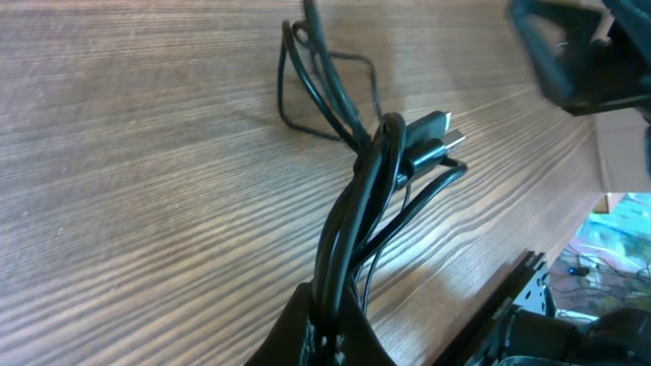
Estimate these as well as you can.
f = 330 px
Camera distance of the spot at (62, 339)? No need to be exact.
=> about 6 inches
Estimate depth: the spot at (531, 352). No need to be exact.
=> about 13 inches
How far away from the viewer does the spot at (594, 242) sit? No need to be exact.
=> about 79 inches
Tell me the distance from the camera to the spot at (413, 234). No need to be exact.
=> about 12 inches
